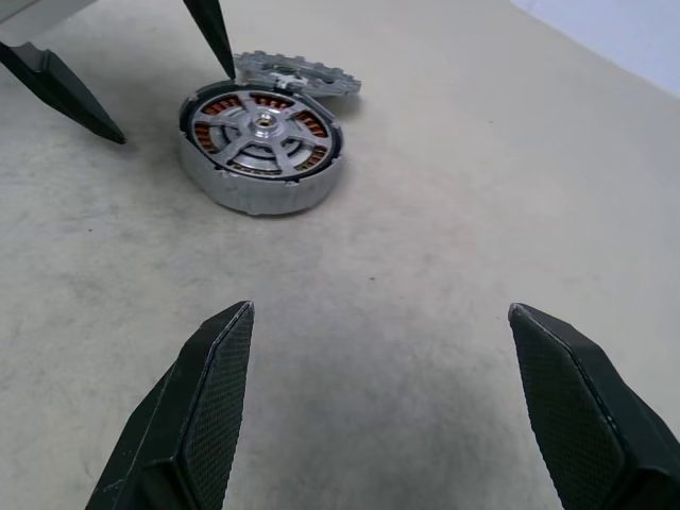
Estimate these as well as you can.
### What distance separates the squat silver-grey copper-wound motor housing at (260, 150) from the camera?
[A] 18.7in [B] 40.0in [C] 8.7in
[C]

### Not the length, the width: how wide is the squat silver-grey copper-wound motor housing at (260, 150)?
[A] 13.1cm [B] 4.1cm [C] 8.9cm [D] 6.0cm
[C]

